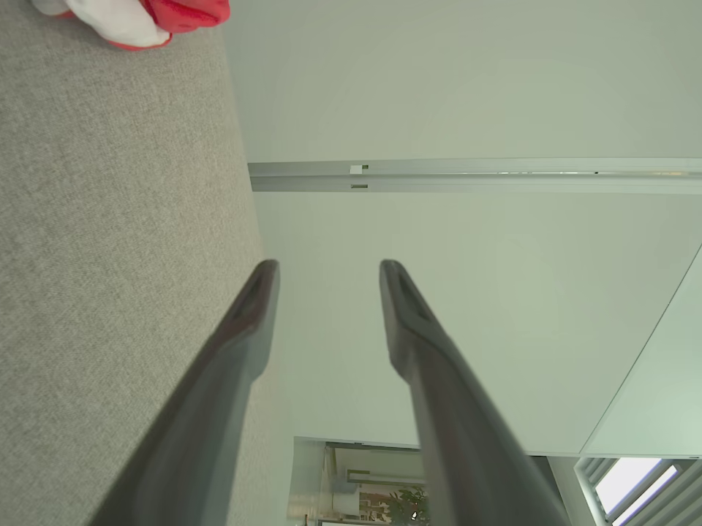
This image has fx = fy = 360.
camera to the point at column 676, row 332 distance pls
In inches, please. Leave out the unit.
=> 36.6
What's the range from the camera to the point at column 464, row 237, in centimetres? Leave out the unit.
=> 81.2
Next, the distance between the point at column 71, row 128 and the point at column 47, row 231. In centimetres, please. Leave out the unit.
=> 4.4
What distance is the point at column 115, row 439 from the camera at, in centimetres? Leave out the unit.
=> 16.9
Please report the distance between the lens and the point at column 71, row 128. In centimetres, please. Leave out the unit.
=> 13.2
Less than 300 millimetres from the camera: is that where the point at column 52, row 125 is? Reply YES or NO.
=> YES
